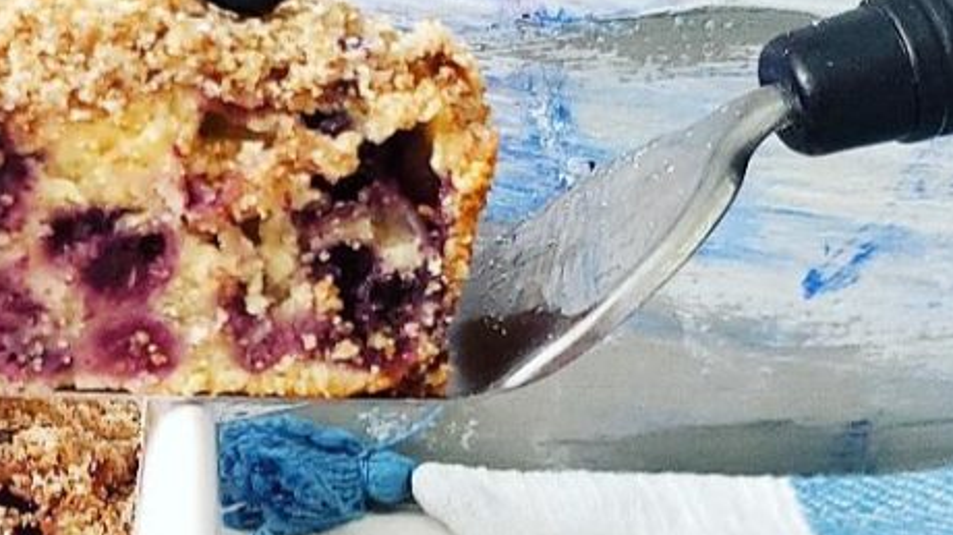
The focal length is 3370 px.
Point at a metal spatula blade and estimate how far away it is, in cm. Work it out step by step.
Position in the image: (601, 247)
Endpoints: (452, 370), (784, 98)
Apparent span = sqrt((784 - 452)^2 + (370 - 98)^2) = 429 px
Real span: about 4.3 cm
Depth = focal length * real span / apparent span = 3370 * 4.3 / 429 = 33.8 cm
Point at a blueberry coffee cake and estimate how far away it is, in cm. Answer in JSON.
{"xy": [96, 154], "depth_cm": 33.1}
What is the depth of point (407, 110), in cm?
32.9
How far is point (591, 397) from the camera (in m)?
0.50
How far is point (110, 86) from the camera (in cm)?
32.6
